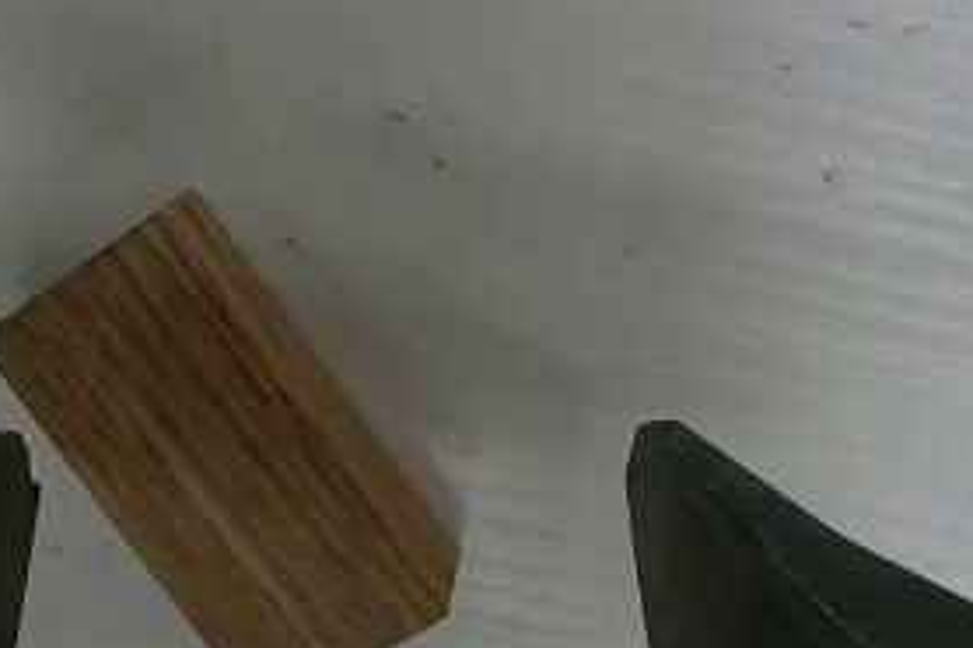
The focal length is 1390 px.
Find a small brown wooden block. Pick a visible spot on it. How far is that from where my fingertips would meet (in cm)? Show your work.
Where the fingertips would meet: at (329, 455), depth: about 14.9 cm
Small brown wooden block: at (155, 362), depth: about 16.2 cm
Forward = object depth - fingertip depth = 16.2 - 14.9 = 1.3 cm
Right of the fingertips: about -2.1 cm
Down from the fingertips: about -0.9 cm
Total distance = sqrt(forward^2 + right^2 + down^2) = sqrt(1.3^2 + (-2.1)^2 + (-0.9)^2) = 2.6 cm
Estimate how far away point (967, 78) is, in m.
0.153
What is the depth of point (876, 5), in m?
0.152
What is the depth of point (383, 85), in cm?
16.3
